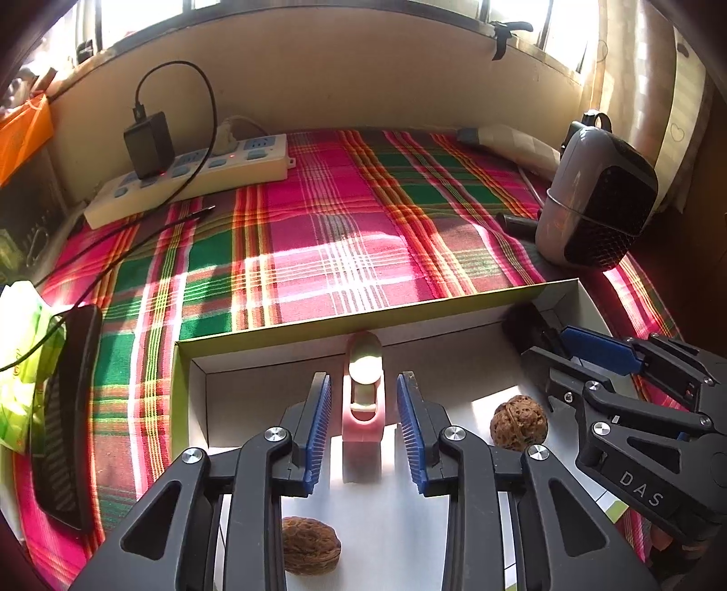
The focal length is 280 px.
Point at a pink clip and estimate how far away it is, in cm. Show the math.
Pixel: (364, 411)
Opposite edges: (343, 386), (384, 387)
Size in the image = √((384 − 343)² + (387 − 386)²) = 41 px
Physical size ≈ 1.7 cm
Depth = focal length × physical size ÷ size in the image = 280 × 1.7 ÷ 41 = 11.6 cm
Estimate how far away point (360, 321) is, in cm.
12.4
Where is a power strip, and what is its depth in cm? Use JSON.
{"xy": [258, 158], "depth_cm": 22.5}
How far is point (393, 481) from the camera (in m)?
0.110
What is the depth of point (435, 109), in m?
0.340
